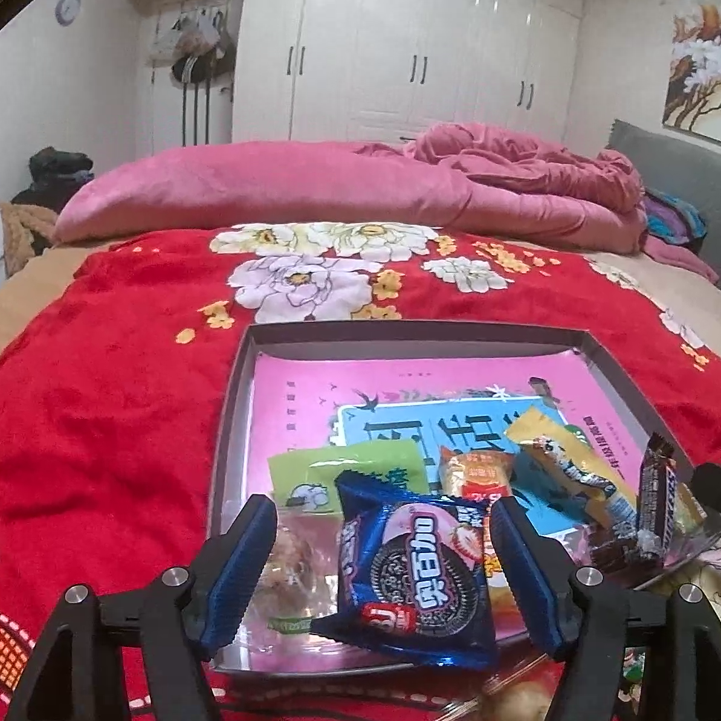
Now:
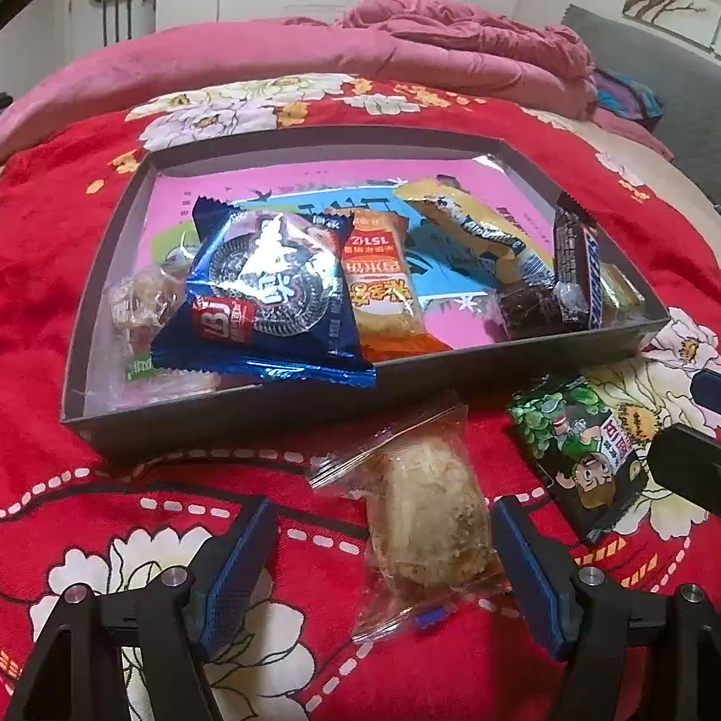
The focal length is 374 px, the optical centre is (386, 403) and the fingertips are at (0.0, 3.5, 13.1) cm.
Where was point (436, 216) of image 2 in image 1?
[542, 459]
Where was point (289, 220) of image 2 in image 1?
[440, 519]
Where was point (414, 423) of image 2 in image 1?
[516, 670]
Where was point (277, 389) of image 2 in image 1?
[424, 667]
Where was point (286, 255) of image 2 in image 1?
[440, 559]
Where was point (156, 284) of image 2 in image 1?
[295, 545]
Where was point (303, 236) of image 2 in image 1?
[453, 538]
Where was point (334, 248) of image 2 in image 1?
[480, 551]
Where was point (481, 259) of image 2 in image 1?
[575, 497]
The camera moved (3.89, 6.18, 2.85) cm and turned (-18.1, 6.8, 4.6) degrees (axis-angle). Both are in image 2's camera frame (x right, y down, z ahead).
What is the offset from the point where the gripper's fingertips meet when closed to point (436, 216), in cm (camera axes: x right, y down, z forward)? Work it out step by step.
Match in image 1: (542, 459)
Lens distortion: too large to triangulate
Depth ≈ 18.4 cm
Right of the camera ≈ 2.7 cm
Down from the camera ≈ -10.2 cm
From the fingertips = (right, down, depth) - fingertips = (2.7, -10.2, 18.4) - (0.0, 3.5, 13.1) = (2.7, -13.7, 5.3) cm
If I closed now, would that point be between the fingertips? no
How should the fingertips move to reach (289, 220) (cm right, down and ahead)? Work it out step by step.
Match in image 1: (440, 519)
Lens distortion: too large to triangulate
Depth ≈ 11.5 cm
Right of the camera ≈ -3.4 cm
Down from the camera ≈ -6.3 cm
From the fingertips = (right, down, depth) - fingertips = (-3.4, -6.3, 11.5) - (0.0, 3.5, 13.1) = (-3.4, -9.8, -1.6) cm
If I closed now, would that point be between the fingertips? no
